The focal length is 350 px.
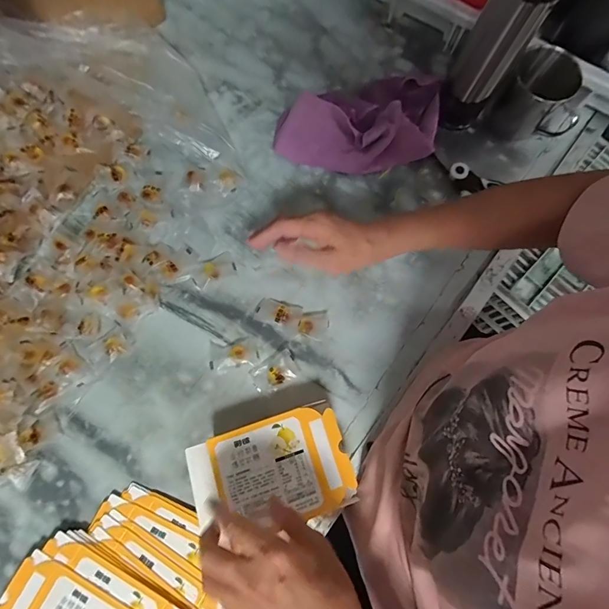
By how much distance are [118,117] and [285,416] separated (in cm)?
44.1

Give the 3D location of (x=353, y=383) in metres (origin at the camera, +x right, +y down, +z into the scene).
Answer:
(0.060, 0.095, 0.430)

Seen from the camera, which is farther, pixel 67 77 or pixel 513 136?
pixel 513 136

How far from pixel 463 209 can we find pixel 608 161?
724mm

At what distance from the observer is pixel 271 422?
1.257ft

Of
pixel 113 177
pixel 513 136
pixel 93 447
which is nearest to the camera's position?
pixel 93 447

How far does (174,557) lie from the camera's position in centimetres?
37.5

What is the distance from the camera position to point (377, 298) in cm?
45.8

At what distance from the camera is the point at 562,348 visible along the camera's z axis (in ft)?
0.80

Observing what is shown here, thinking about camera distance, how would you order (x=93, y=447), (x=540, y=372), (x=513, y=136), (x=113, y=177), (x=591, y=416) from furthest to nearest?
(x=513, y=136)
(x=113, y=177)
(x=93, y=447)
(x=540, y=372)
(x=591, y=416)

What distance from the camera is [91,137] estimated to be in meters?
0.48

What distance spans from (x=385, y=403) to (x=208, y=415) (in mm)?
210

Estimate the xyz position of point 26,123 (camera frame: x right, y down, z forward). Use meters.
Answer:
(-0.357, -0.233, 0.457)

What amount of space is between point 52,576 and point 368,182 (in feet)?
1.91

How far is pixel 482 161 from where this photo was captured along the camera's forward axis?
507 mm

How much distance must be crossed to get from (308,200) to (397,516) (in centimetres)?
37.8

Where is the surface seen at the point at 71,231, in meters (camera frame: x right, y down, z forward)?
(-0.300, -0.094, 0.457)

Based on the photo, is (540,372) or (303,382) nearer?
(540,372)

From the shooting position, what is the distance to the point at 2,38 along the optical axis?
0.43 meters

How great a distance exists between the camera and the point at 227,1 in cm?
56.8

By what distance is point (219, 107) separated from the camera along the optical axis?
51.4cm

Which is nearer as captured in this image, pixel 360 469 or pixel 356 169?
pixel 360 469

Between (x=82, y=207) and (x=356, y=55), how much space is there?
45.8 cm
